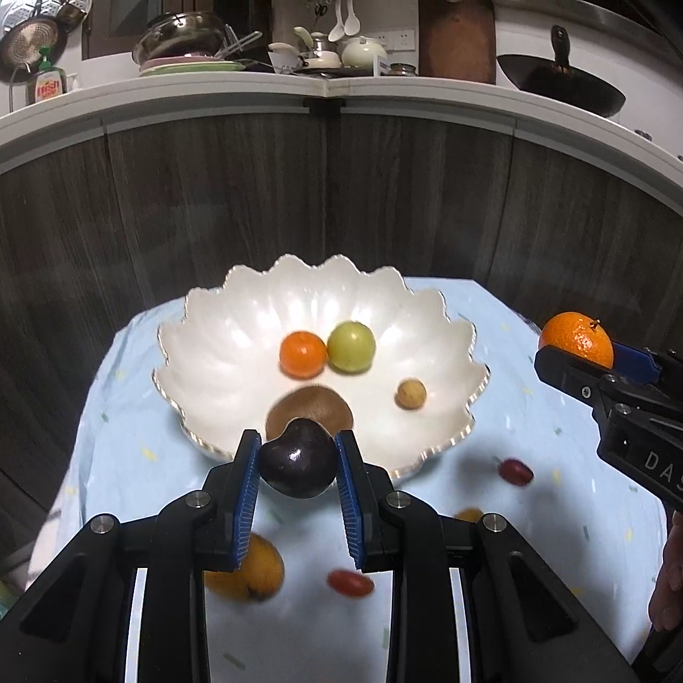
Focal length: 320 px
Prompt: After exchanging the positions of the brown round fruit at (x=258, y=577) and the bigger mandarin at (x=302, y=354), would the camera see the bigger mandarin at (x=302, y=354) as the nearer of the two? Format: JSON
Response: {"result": "yes"}

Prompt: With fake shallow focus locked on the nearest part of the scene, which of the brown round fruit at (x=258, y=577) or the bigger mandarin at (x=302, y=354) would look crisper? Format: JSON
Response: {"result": "the brown round fruit"}

